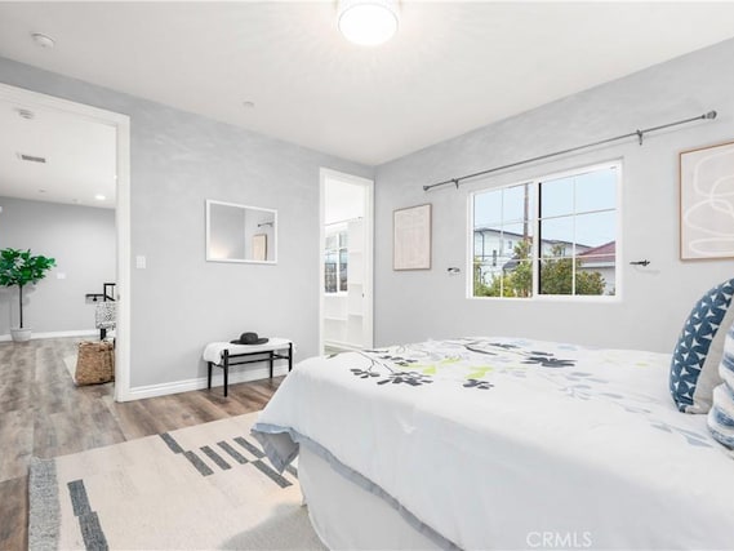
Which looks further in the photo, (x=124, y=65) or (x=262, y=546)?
(x=124, y=65)

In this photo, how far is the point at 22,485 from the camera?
1947mm

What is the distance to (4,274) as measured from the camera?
266 inches

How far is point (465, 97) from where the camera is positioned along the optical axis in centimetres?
322

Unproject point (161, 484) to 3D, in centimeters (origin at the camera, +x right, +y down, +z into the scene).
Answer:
(-97, 99, 194)

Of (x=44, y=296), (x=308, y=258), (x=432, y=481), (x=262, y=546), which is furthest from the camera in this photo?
(x=44, y=296)

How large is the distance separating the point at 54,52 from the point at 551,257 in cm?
393

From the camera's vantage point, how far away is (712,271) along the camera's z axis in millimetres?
2407

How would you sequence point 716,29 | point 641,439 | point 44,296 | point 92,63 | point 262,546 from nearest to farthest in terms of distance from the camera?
point 641,439, point 262,546, point 716,29, point 92,63, point 44,296

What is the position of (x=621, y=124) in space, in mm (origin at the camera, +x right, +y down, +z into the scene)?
(1862, -1105, 2858)

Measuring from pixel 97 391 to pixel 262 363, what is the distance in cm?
141

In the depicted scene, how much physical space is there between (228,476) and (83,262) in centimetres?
760

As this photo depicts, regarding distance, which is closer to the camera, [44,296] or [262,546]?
[262,546]

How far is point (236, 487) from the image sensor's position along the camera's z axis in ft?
6.27

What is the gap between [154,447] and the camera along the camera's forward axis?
2.38 metres

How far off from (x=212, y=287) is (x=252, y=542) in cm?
265

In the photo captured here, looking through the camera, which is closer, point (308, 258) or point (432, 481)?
point (432, 481)

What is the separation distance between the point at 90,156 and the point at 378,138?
3517mm

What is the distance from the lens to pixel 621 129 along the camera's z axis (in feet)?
9.38

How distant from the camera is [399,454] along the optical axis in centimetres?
105

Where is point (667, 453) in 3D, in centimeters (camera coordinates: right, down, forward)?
(54, 32, 70)

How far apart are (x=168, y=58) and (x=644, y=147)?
3.34 metres

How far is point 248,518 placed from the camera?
1.66m
